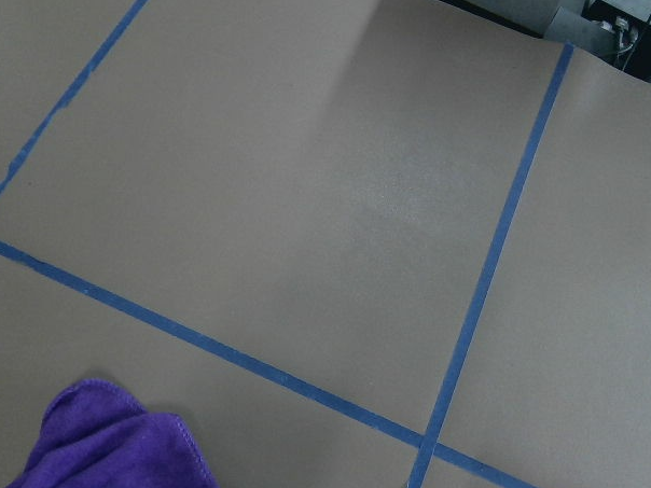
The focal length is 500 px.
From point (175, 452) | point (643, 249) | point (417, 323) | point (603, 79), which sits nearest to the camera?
point (175, 452)

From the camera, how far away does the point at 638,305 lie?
1.357 feet

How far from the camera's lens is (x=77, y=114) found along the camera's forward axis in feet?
1.455

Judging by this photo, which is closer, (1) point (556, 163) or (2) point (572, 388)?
(2) point (572, 388)

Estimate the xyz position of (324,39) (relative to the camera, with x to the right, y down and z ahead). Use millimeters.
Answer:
(0, -200, 483)

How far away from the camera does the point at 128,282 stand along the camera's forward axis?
0.398 m

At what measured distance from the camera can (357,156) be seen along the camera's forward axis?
1.458 ft

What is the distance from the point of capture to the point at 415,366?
1.273ft

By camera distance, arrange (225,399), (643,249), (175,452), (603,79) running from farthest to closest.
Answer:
(603,79), (643,249), (225,399), (175,452)

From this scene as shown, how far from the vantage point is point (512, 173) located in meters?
0.447

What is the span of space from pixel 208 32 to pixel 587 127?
373 millimetres

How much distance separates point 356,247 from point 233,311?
113 mm

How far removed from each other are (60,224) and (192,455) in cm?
21.3

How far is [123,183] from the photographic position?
16.71 inches

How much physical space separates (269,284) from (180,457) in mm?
139

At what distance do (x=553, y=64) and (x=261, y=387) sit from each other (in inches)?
16.19

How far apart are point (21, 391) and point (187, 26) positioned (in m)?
0.349

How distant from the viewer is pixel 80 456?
1.118 feet

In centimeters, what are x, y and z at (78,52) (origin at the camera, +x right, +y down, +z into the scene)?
(-23.0, -17.9, 46.4)

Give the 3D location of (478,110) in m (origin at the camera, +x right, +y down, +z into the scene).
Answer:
(0.144, -0.126, 0.466)

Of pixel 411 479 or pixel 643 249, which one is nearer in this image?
pixel 411 479

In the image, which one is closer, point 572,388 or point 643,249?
point 572,388

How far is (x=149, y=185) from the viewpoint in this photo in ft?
1.395
